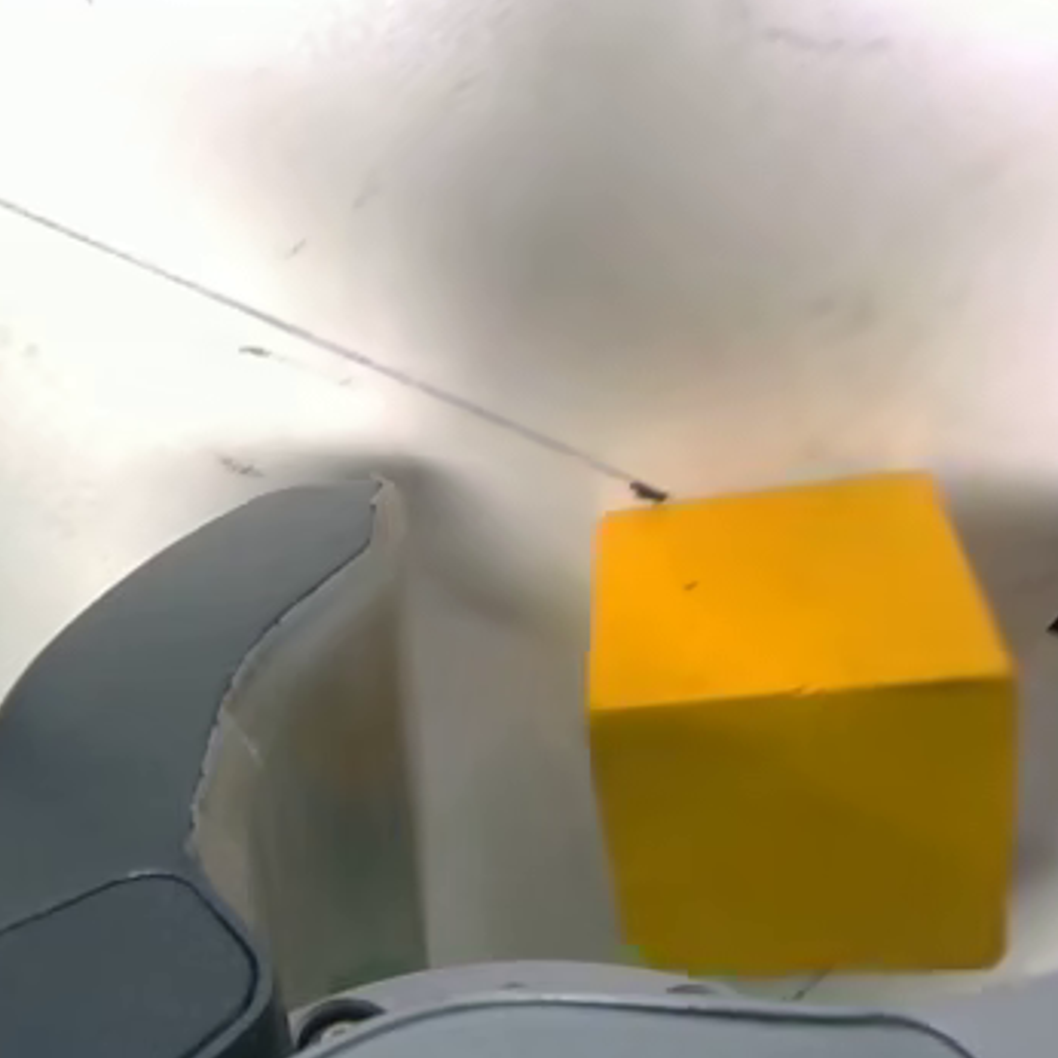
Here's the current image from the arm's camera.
**How long is the yellow cube located at (805, 710)? No need to be exact.**
2in

**Would a 0.6in slot accommodate the yellow cube located at (805, 710) widthwise?
A. Yes
B. No**
B

